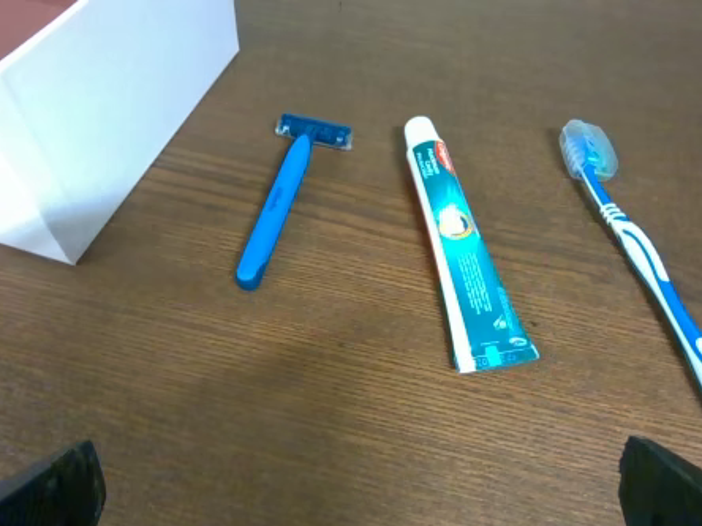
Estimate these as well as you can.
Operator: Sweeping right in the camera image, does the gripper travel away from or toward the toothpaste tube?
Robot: toward
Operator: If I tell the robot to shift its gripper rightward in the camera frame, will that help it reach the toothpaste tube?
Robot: yes
